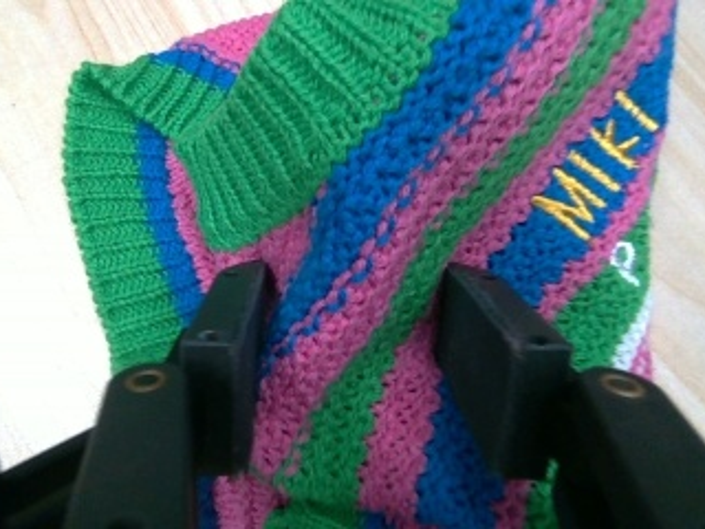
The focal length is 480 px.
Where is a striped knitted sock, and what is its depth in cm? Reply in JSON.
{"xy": [360, 142], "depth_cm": 7.4}
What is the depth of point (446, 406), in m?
0.09
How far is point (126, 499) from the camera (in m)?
0.04
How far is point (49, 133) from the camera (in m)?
0.12
